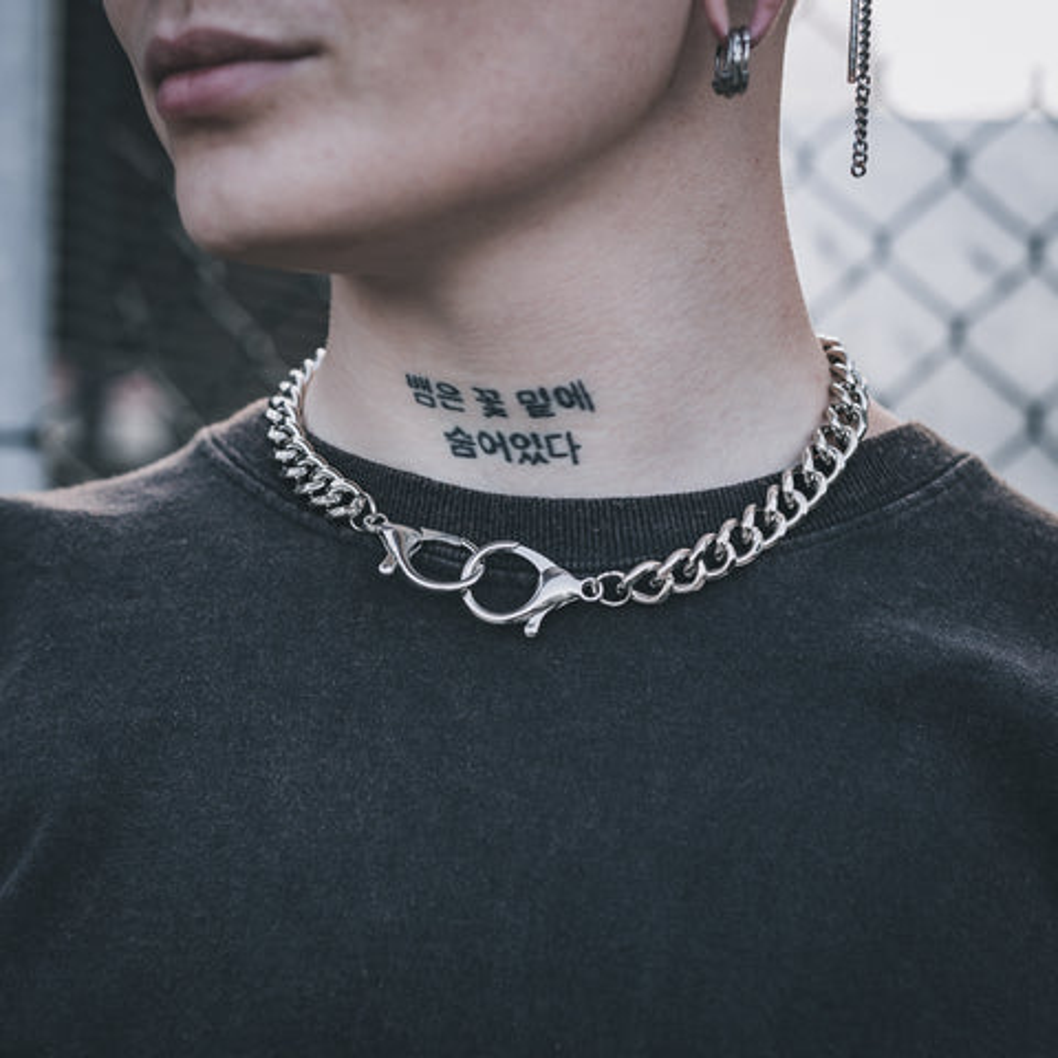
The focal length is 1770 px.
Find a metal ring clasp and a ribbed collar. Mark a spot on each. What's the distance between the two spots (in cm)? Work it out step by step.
Metal ring clasp: pixel (541, 598), depth ≈ 43.8 cm
Ribbed collar: pixel (605, 521), depth ≈ 45.6 cm
Offset in the image plane ≈ 2.5 cm
Depth offset = 45.6 - 43.8 = 1.8 cm
Straight-line distance = √(offset in the image plane² + depth offset²) = √(2.5² + 1.8²) = 3.1 cm
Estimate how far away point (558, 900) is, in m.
0.41
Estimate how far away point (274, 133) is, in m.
0.42
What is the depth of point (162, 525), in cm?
47.5
